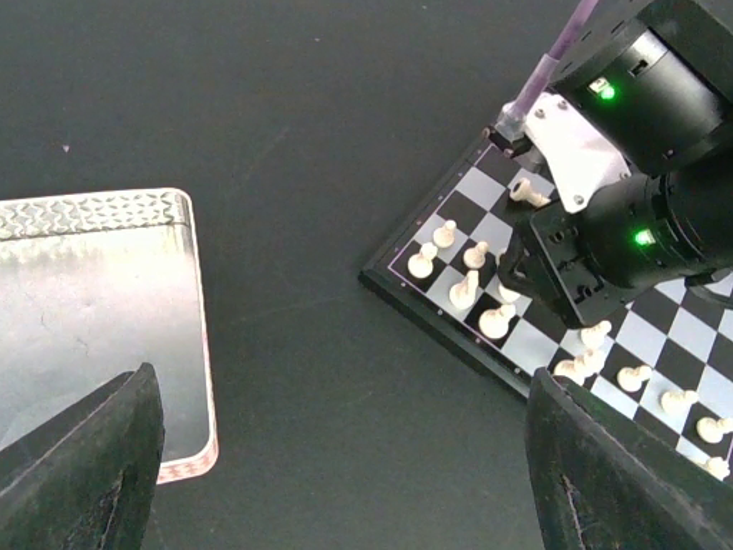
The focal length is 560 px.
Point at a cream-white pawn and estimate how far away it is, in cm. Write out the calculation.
Location: (421, 262)
Edges: (411, 274), (437, 249)
Size in the image = √((437 - 411)² + (274 - 249)²) = 36 px
Real size ≈ 2.6 cm
Distance from the camera = focal length · real size / size in the image = 560 · 2.6 / 36 = 40.4 cm
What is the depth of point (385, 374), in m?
0.375
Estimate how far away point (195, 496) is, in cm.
31.8
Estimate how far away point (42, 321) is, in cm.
35.5
